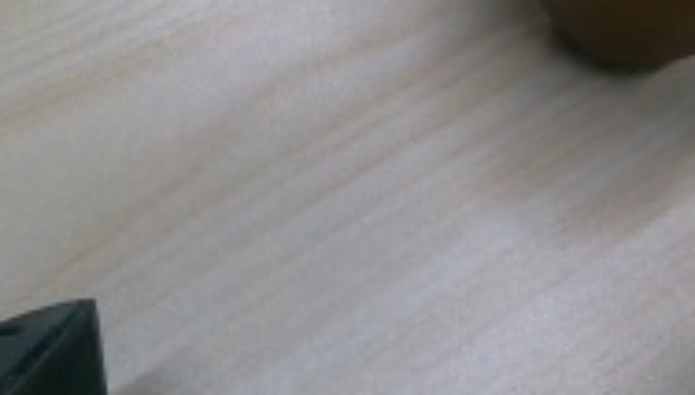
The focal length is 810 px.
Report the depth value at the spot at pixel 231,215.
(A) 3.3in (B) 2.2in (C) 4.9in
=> C
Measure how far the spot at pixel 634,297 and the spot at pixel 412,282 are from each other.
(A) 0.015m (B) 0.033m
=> B
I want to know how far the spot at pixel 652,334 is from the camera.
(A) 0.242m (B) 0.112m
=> B
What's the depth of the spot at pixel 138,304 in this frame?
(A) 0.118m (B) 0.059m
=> A
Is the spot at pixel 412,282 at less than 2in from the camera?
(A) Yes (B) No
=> B
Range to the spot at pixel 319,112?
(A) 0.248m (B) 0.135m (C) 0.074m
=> B
